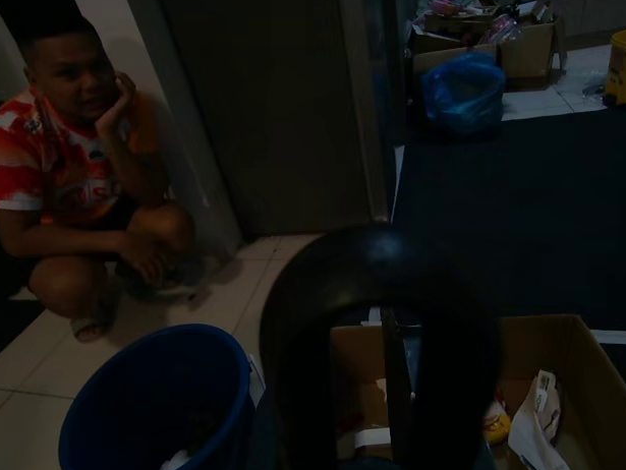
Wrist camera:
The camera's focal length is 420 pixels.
sensor-to-spot at (x=228, y=441) distance: 23.1 in
distance from camera to the spot at (x=17, y=115): 36.1 in
the spot at (x=197, y=173)/the spot at (x=91, y=247) farther from lens: the spot at (x=197, y=173)
distance from camera to the spot at (x=43, y=395): 42.9 in
sensor-to-spot at (x=365, y=156) distance: 47.8 in
sensor-to-spot at (x=146, y=85) distance: 45.0 in
point-to-point distance the spot at (x=228, y=441)–the spot at (x=197, y=173): 34.3 in
